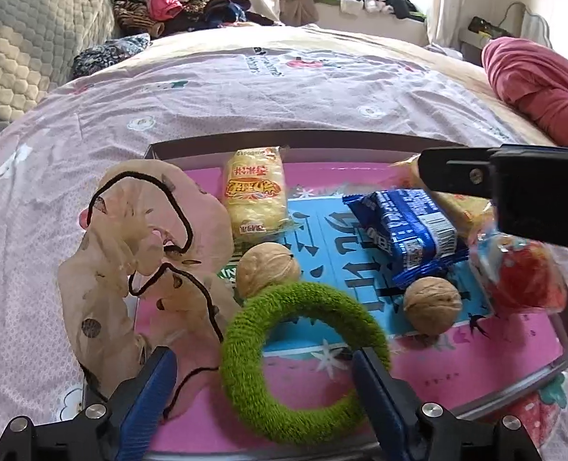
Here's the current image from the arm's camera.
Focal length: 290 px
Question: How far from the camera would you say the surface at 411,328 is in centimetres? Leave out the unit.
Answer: 14.9

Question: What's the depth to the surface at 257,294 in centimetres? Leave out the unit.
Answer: 13.9

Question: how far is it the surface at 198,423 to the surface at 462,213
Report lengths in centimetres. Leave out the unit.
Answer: 21.5

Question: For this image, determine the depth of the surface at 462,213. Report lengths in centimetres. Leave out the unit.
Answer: 18.8

